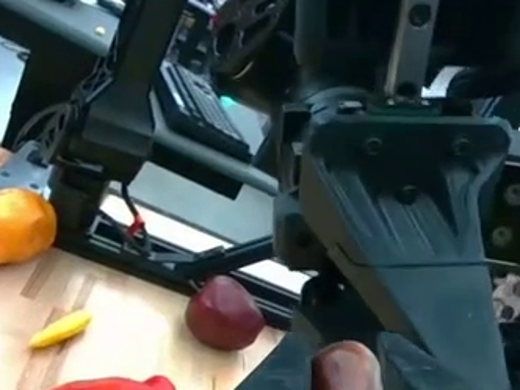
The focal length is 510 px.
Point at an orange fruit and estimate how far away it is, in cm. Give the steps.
Location: (5, 227)
Endpoints: (4, 190), (4, 263)
Size in pixels = 263 - 190 = 73 px
Physical size ≈ 6.4 cm
Distance from the camera = focal length · physical size / size in pixels = 510 · 6.4 / 73 = 44.7 cm
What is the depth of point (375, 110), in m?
0.131
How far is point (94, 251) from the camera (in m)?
0.525
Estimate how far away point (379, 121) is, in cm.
12.8
